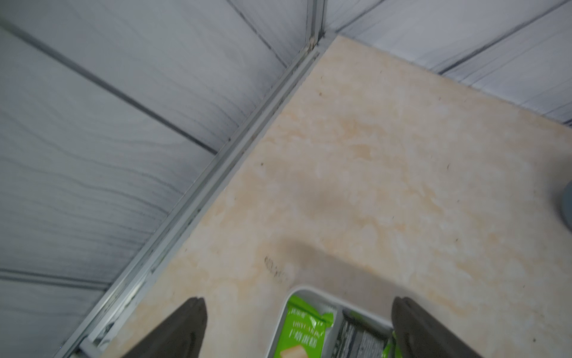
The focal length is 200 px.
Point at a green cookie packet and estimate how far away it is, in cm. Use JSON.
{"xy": [300, 341], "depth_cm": 20.4}
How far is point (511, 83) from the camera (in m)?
0.34
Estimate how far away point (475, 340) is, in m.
0.22
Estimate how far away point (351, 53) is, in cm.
40.8
